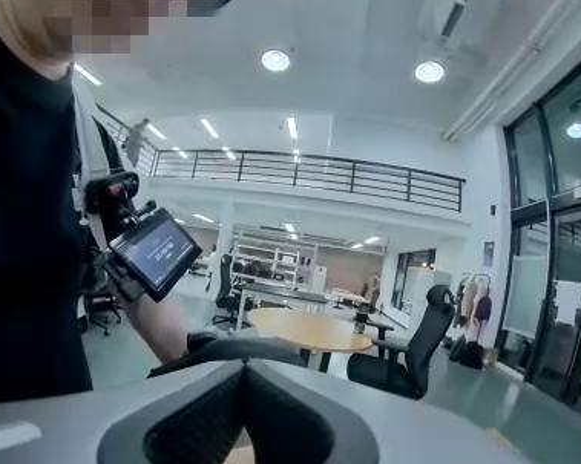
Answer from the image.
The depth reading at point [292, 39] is 386 centimetres.
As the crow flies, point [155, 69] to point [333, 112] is 436 centimetres.
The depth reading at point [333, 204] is 465 centimetres.
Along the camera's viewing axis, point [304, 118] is 575 centimetres out.
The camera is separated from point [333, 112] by 544 centimetres.
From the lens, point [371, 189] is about 477 centimetres away.
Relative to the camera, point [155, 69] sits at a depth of 429 centimetres.
